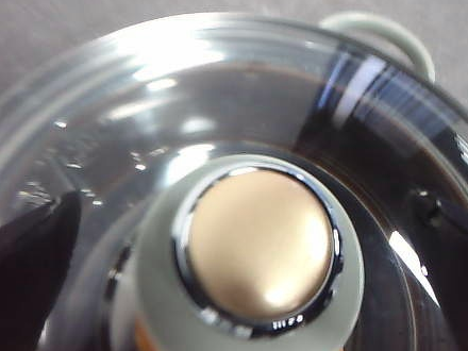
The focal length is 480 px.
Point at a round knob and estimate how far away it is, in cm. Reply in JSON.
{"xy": [260, 241], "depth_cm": 13.0}
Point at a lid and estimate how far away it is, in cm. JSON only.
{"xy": [167, 96], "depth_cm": 23.4}
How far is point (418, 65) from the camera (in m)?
0.25
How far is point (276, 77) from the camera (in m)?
0.24
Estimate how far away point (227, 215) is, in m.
0.13
